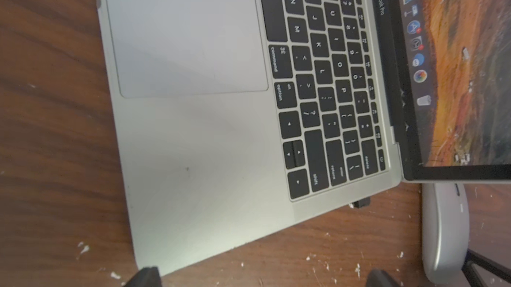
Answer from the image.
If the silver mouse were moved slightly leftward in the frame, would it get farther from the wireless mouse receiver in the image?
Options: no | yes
no
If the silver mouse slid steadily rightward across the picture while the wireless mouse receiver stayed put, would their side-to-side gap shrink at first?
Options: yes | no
no
